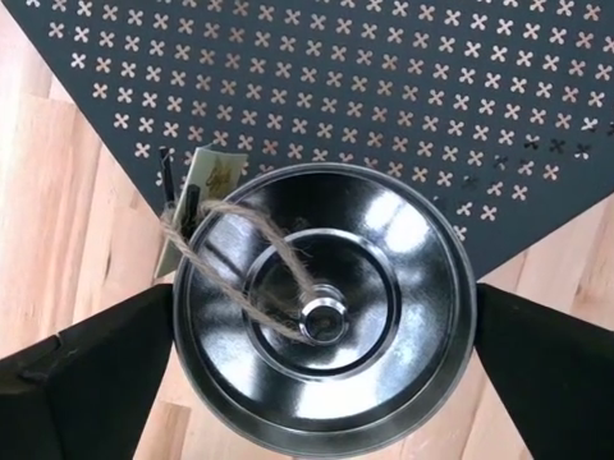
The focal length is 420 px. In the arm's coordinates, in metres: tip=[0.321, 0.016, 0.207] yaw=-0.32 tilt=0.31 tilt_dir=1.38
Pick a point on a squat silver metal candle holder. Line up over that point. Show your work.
Squat silver metal candle holder: pixel (321, 307)
Spot straight below the gripper: (325, 306)
Gap right in the picture ~ -0.002 m
Gap up in the picture ~ 0.003 m
Picture right, in the arm's axes = (cos(yaw), sin(yaw)) = (cos(-0.32), sin(-0.32)) = (0.949, -0.315)
Picture up, in the arm's axes = (-sin(yaw), cos(yaw)) = (0.315, 0.949)
Move = gap right * picture right + gap up * picture up = -0.002 * (0.949, -0.315) + 0.003 * (0.315, 0.949) = (-0.001, 0.003) m
Goal = tip + move = (0.321, 0.016) + (-0.001, 0.003) = (0.320, 0.019) m
Distance to move = sqrt((-0.001)**2 + 0.003**2) = 0.003 m
Lined up to begin with (within 0.02 m)? 0.003 < 0.02, so yes
